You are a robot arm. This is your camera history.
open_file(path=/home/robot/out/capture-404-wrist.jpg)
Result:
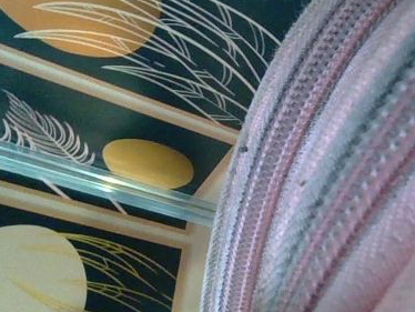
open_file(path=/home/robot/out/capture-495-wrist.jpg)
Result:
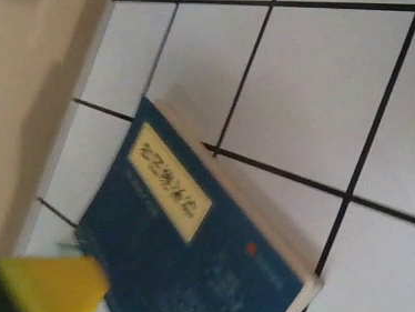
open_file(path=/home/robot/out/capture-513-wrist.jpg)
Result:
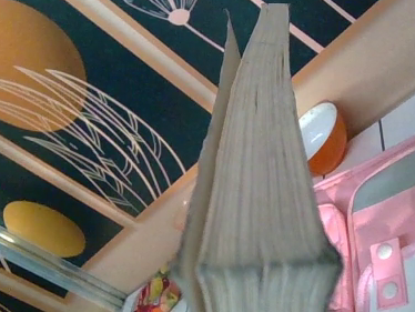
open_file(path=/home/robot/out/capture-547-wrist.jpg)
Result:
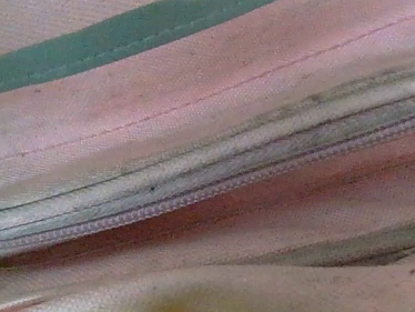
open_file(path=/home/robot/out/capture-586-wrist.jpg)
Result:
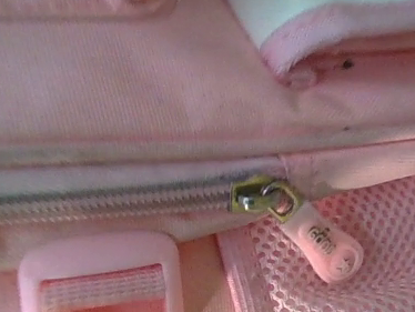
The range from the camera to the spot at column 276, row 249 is 11.7 cm.
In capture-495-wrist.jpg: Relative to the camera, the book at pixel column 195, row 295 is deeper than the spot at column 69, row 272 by 9.2 cm.
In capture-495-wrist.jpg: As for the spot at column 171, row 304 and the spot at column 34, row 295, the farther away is the spot at column 171, row 304.
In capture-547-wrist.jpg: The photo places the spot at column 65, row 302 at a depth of 8.0 cm.
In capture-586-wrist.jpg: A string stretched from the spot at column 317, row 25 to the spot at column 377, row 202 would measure 5.4 cm.
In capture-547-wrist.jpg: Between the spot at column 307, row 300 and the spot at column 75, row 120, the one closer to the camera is the spot at column 307, row 300.
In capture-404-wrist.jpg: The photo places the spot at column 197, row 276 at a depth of 90.9 cm.
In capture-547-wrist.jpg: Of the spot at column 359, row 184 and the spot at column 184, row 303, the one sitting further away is the spot at column 359, row 184.
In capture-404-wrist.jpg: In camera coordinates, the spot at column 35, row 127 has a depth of 82.3 cm.
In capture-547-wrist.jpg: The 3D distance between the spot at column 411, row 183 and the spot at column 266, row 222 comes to 3.4 cm.
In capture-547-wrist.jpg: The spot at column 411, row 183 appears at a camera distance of 9.5 cm.
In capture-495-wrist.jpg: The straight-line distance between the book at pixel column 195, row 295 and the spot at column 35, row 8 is 36.5 cm.
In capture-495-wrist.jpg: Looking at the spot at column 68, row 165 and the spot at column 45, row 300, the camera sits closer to the spot at column 45, row 300.
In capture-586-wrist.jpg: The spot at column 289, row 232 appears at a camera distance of 11.3 cm.
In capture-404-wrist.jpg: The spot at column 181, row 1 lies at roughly 56.0 cm from the camera.
